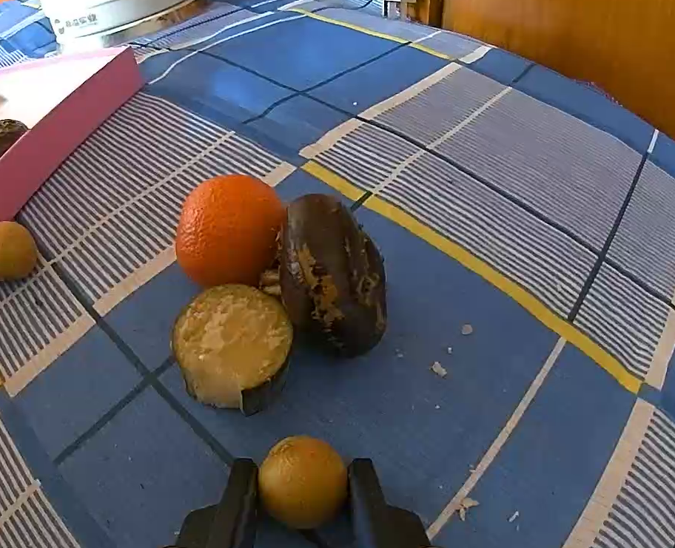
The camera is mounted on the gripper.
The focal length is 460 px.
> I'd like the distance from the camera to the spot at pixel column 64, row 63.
about 24.4 centimetres
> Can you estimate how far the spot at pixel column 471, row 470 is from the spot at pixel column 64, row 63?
about 32.5 centimetres
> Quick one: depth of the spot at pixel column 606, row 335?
about 14.8 centimetres
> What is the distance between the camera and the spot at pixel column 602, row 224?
about 18.5 centimetres
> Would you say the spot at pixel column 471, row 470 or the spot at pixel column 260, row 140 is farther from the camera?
the spot at pixel column 260, row 140
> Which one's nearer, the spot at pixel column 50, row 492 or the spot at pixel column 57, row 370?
the spot at pixel column 50, row 492
